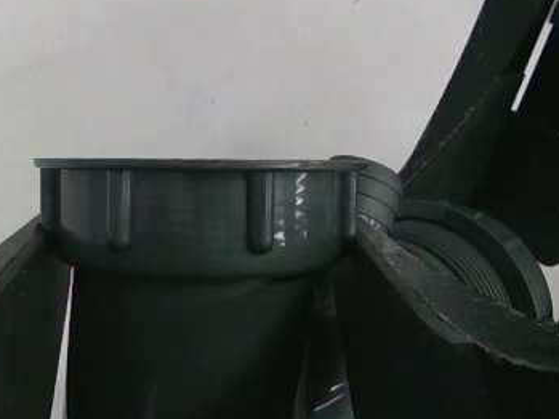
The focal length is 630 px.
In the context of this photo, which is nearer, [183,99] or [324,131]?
[183,99]

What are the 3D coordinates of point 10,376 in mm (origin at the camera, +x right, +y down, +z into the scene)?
(-43, 27, 100)

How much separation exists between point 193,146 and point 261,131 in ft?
0.186

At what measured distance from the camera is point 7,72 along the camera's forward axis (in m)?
0.351

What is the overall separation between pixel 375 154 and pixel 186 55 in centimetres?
16.2

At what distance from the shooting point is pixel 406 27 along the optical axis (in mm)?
574

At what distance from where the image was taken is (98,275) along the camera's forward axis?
0.113m

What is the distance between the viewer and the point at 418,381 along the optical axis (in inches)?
3.75

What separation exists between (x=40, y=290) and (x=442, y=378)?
0.238 ft

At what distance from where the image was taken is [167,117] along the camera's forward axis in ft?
1.310

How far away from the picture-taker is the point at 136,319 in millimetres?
111

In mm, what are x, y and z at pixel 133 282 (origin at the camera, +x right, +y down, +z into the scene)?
(-26, 13, 110)

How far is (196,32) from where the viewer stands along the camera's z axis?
439 mm

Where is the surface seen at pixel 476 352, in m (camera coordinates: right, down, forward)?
(0.022, 0.016, 0.076)

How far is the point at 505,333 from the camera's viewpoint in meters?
0.084

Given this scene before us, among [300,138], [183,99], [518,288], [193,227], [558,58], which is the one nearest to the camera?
[193,227]

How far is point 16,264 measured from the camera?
107 millimetres

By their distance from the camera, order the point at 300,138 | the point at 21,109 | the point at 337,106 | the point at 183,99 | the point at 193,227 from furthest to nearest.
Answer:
1. the point at 337,106
2. the point at 300,138
3. the point at 183,99
4. the point at 21,109
5. the point at 193,227

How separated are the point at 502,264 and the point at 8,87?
0.282m

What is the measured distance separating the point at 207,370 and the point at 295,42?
408 millimetres

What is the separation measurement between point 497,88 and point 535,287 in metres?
0.069

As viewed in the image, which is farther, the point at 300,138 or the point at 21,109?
the point at 300,138

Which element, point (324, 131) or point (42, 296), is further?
point (324, 131)
